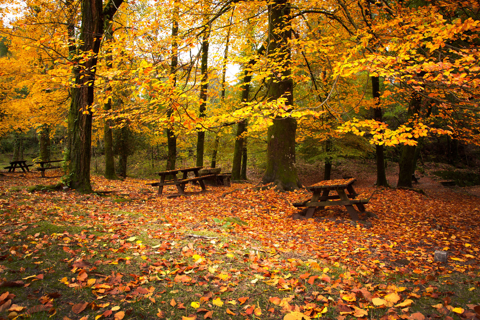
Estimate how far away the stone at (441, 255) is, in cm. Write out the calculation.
Opposite edges: (433, 256), (447, 256)
Actual size ≈ 20.2 cm
Size in the image = 447 − 433 = 14 px
Focal length ≈ 250 px
Distance from the camera = focal length × actual size / size in the image = 250 × 20.2 / 14 = 360.7 cm
